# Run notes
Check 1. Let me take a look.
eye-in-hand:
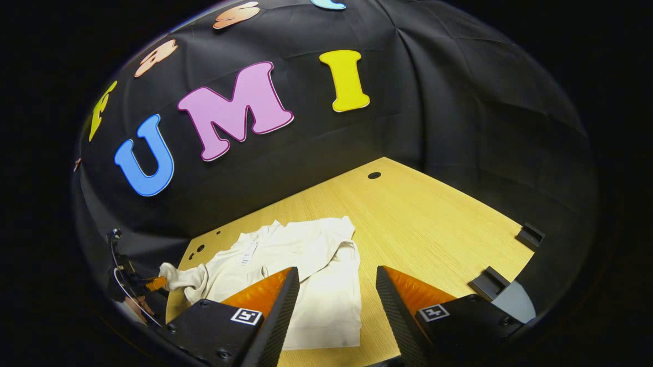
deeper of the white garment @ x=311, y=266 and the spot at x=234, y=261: the spot at x=234, y=261
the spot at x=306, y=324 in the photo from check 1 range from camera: 22.6 centimeters
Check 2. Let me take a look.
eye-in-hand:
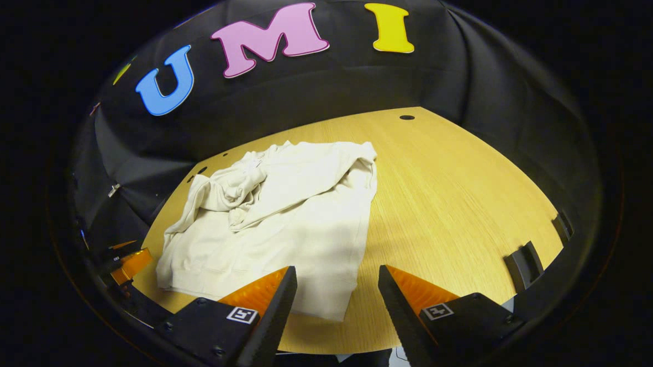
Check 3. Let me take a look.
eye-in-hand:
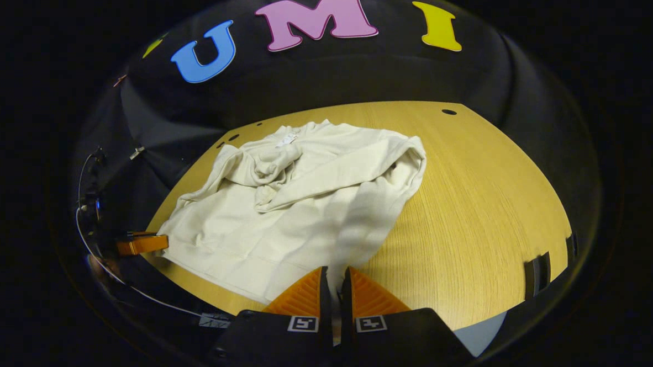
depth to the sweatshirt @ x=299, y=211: 25.7 centimeters
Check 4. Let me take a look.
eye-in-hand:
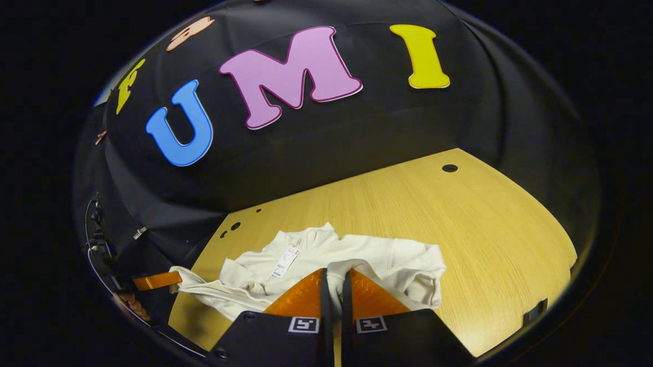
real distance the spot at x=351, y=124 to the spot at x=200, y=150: 46.8 centimeters
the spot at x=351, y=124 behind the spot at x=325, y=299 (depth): 38.4 centimeters
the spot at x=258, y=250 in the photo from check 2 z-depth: 23.9 centimeters
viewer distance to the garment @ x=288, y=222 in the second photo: 27.5 centimeters
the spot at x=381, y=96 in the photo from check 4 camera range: 40.5 centimeters
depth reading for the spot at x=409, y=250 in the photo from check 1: 32.8 centimeters
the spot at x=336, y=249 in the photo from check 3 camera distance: 19.3 centimeters
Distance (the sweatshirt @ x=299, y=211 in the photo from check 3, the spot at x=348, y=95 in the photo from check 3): 56.1 centimeters
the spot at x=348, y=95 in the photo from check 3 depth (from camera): 59.5 centimeters
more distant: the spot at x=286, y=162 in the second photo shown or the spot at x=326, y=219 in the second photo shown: the spot at x=286, y=162 in the second photo shown
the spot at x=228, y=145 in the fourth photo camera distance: 46.5 centimeters
